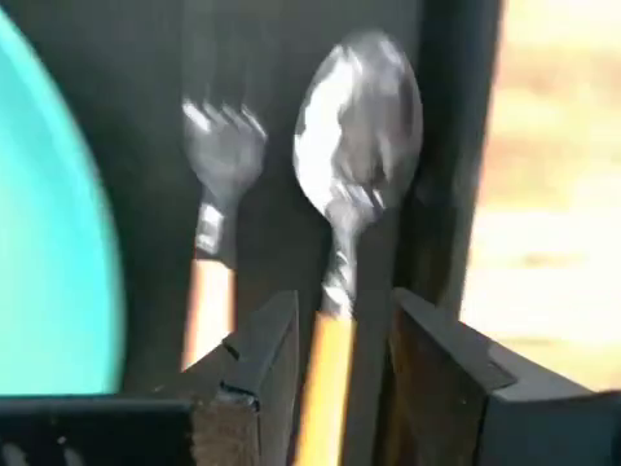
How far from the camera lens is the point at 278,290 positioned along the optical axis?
162 mm

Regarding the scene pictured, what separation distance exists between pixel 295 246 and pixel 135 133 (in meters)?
0.070

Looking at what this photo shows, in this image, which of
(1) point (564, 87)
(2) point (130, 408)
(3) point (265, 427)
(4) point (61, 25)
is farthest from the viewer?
(1) point (564, 87)

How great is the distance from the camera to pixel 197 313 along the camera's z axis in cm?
14.7

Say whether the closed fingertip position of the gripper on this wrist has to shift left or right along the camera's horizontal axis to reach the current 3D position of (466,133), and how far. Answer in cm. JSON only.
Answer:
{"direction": "right", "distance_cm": 4.3}

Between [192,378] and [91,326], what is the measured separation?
0.095 meters

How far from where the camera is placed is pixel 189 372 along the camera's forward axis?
0.063m

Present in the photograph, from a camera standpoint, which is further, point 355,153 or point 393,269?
point 393,269

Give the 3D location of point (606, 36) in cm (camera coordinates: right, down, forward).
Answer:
(11.8, -7.8, 16.7)

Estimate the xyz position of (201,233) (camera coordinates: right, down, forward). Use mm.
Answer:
(-40, 0, 152)

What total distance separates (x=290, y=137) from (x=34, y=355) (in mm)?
120

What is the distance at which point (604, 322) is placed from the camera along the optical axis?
19.4cm

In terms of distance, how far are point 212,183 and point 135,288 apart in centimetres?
4.8

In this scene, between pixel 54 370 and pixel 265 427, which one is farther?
pixel 54 370

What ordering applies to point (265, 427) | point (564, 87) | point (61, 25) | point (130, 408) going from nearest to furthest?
point (130, 408), point (265, 427), point (61, 25), point (564, 87)

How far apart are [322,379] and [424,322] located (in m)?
0.087

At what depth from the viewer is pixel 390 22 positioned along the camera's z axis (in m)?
0.151

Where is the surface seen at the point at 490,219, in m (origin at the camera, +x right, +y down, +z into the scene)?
(0.075, -0.006, 0.174)

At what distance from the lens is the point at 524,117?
0.552 feet

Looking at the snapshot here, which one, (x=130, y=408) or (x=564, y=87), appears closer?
(x=130, y=408)

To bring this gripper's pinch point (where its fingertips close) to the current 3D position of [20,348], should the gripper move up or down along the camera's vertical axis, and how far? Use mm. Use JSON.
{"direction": "down", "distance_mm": 22}

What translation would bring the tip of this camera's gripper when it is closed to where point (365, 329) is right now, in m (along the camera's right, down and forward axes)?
(0.013, 0.021, 0.063)

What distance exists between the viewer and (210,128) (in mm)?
147

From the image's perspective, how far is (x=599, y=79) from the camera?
0.170m

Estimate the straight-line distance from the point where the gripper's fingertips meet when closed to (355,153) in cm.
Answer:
5.8

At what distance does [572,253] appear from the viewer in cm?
18.4

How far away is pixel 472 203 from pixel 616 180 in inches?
3.21
